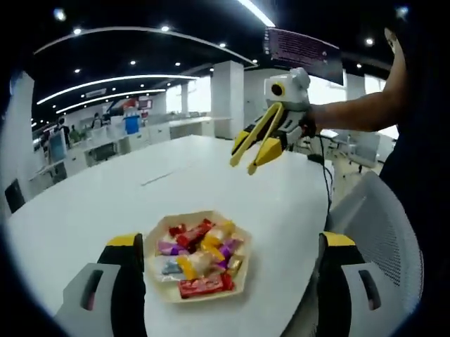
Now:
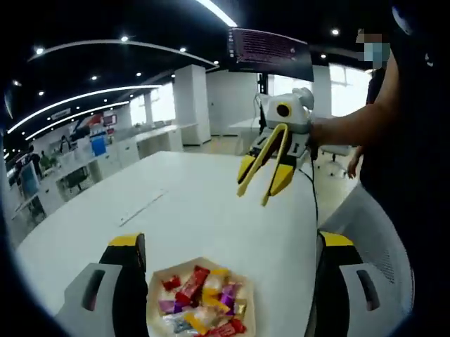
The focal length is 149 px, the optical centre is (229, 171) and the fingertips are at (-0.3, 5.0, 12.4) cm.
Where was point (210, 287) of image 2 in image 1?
[212, 235]
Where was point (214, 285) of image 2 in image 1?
[216, 234]
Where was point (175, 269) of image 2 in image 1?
[184, 217]
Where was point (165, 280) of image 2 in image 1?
[172, 226]
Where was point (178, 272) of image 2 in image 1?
[186, 221]
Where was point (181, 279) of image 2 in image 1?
[187, 228]
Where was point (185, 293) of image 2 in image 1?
[186, 235]
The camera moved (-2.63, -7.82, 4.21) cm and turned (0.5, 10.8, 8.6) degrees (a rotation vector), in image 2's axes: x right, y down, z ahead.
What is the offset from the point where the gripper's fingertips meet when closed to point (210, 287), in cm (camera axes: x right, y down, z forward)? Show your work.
Same point in image 1: (212, 235)
Lens distortion: too large to triangulate
Depth by eye ≈ 20.0 cm
Right of the camera ≈ -3.3 cm
Down from the camera ≈ 20.4 cm
Offset = (right, down, depth) - fingertips = (-3.3, 20.4, 20.0) - (-0.3, 5.0, 12.4) = (-3.0, 15.4, 7.6) cm
Between the fingers? no
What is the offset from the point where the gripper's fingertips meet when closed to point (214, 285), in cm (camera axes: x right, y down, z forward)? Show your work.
Same point in image 1: (216, 234)
Lens distortion: too large to triangulate
Depth by eye ≈ 20.5 cm
Right of the camera ≈ -2.7 cm
Down from the camera ≈ 20.2 cm
Offset = (right, down, depth) - fingertips = (-2.7, 20.2, 20.5) - (-0.3, 5.0, 12.4) = (-2.4, 15.2, 8.1) cm
Between the fingers? no
